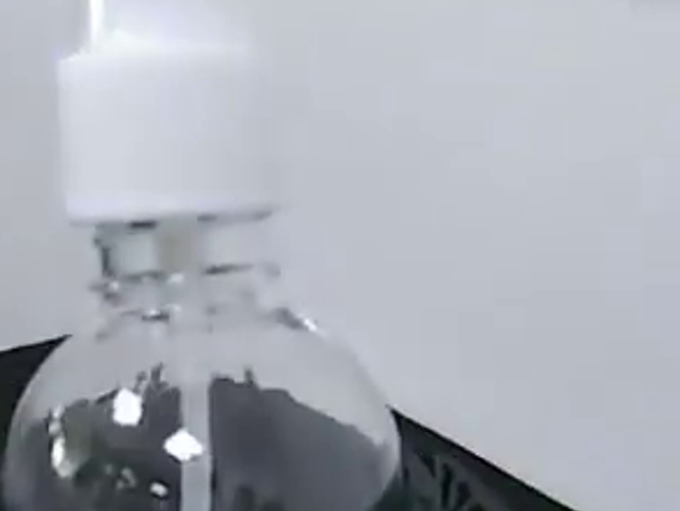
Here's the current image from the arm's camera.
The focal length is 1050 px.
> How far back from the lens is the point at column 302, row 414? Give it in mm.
105 mm
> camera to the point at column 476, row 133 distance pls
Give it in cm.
50.1 cm
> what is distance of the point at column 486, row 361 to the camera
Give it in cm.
51.5 cm
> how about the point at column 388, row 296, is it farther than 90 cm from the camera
no
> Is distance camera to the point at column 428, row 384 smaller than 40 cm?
no
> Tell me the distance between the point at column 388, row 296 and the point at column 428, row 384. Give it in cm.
5.0 cm
